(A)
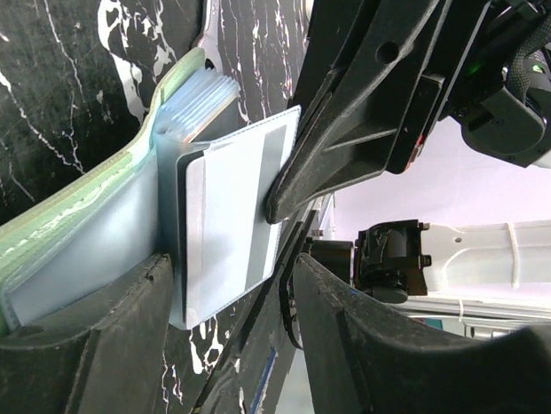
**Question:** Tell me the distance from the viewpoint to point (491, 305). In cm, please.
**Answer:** 76.5

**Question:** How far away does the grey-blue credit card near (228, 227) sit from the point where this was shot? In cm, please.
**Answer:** 14.4

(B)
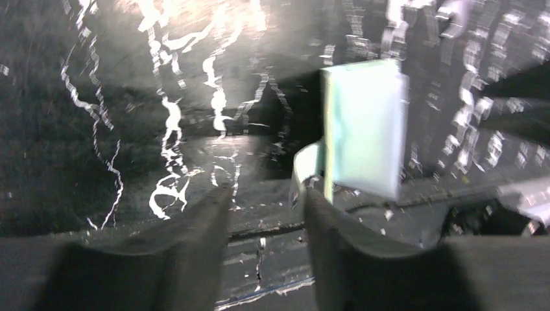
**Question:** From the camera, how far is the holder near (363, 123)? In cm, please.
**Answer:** 23.0

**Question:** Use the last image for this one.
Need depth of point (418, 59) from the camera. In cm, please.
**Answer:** 26.9

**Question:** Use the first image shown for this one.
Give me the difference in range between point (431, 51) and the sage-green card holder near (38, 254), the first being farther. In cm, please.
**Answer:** 8.9

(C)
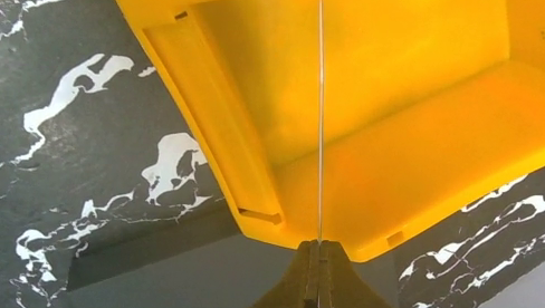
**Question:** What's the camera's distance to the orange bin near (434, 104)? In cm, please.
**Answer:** 24.3

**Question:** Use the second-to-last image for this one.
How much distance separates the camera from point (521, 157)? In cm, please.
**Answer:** 41.0

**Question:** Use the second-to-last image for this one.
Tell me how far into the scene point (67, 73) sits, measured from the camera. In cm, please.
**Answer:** 16.1

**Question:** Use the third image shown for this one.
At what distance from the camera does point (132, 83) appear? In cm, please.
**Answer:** 21.8

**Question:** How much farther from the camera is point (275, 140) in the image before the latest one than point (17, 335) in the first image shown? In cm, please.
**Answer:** 16.7

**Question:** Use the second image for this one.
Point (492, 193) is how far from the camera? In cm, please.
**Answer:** 40.8

